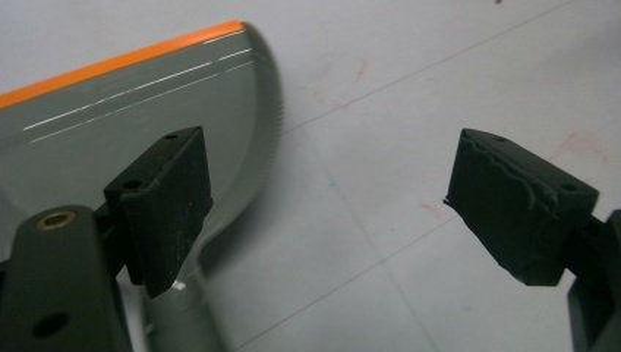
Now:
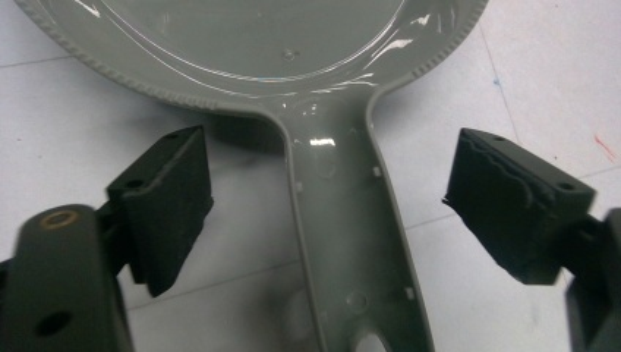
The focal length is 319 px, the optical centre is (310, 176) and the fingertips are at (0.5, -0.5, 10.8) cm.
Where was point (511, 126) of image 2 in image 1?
[352, 215]
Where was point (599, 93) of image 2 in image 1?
[417, 168]
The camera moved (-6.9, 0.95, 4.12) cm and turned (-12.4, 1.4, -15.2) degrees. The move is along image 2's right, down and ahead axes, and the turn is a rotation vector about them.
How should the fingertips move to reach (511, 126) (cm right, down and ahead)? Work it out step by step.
Same point in image 1: (352, 215)
Lens distortion: small
Without the rotation = (352, 215) rotated by (12.4, -1.4, 15.2) degrees = (341, 155)
Parallax in x = 341 - 511 = -170 px
Pixels from centre = 341 - 310 = 31 px
Depth = (focal length * move right - pixels from centre * move ahead) / parallax = (319 * (-6.9) - 31 * 4.12) / (-170) = (-2201.1 - 127.72) / (-170) = -2328.82 / (-170) = 13.7 cm
Right of the camera = (x - centre x) * depth / focal length = (511 - 310) * 13.7 / 319 = 8.6 cm
Down from the camera = (y - centre y) * depth / focal length = (126 - 176) * 13.7 / 319 = -2.1 cm
Offset = (right, down, depth) - fingertips = (8.6, -2.1, 13.7) - (0.5, -0.5, 10.8) = (8.1, -1.6, 2.9) cm
Between the fingers? no
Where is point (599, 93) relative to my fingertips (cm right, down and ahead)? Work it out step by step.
Same point in image 1: (417, 168)
Lens distortion: small
Without the rotation = (417, 168) rotated by (12.4, -1.4, 15.2) degrees = (418, 127)
Parallax in x = 418 - 599 = -181 px
Pixels from centre = 418 - 310 = 108 px
Depth = (focal length * move right - pixels from centre * move ahead) / parallax = (319 * (-6.9) - 108 * 4.12) / (-181) = (-2201.1 - 444.96) / (-181) = -2646.06 / (-181) = 14.6 cm
Right of the camera: about 13.4 cm
Down from the camera: about -3.8 cm
Offset = (right, down, depth) - fingertips = (13.4, -3.8, 14.6) - (0.5, -0.5, 10.8) = (12.9, -3.3, 3.8) cm
Between the fingers? no
